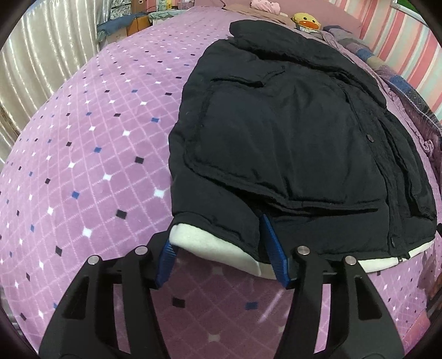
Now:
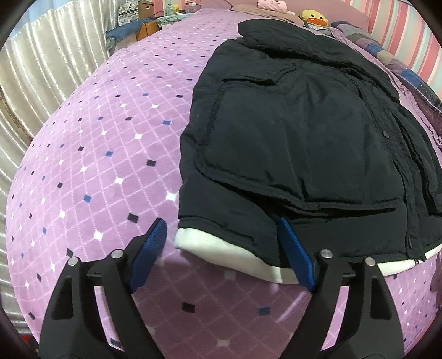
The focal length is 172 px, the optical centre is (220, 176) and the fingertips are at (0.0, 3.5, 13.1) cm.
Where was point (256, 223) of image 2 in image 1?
[243, 219]
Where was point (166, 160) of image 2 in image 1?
[154, 157]
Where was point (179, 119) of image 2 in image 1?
[167, 117]
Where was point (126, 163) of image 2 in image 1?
[115, 160]
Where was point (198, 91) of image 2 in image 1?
[188, 90]
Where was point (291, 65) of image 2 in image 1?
[280, 68]
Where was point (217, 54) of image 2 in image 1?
[208, 53]
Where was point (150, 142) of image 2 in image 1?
[139, 139]
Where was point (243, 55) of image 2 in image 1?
[233, 55]
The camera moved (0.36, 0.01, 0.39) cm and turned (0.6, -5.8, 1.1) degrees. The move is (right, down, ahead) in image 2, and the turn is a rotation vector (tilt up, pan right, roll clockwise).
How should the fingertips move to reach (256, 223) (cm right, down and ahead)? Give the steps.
In image 1: (243, 219)
Lens distortion: small
With the camera's turn undone = (243, 219) rotated by (-0.6, 5.8, -1.1) degrees = (262, 221)
Shift in x = 262 - 256 = 6 px, too small to triangulate
Estimated depth ≈ 10.3 cm
Right of the camera = (x - centre x) × depth / focal length = (256 - 220) × 10.3 / 172 = 2.2 cm
Down from the camera = (y - centre y) × depth / focal length = (223 - 176) × 10.3 / 172 = 2.8 cm
Offset = (right, down, depth) - fingertips = (2.2, 2.8, 10.3) - (0.0, 3.5, 13.1) = (2.2, -0.7, -2.8) cm
Between the fingers? maybe
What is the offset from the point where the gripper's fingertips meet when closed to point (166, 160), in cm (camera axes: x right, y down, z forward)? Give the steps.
In image 1: (154, 157)
Lens distortion: small
With the camera's turn undone = (154, 157) rotated by (-0.6, 5.8, -1.1) degrees = (173, 160)
Shift in x = 173 - 166 = 7 px, too small to triangulate
Estimated depth ≈ 14.3 cm
Right of the camera ≈ -4.7 cm
Down from the camera ≈ -1.5 cm
Offset = (right, down, depth) - fingertips = (-4.7, -1.5, 14.3) - (0.0, 3.5, 13.1) = (-4.7, -5.0, 1.2) cm
Between the fingers? no
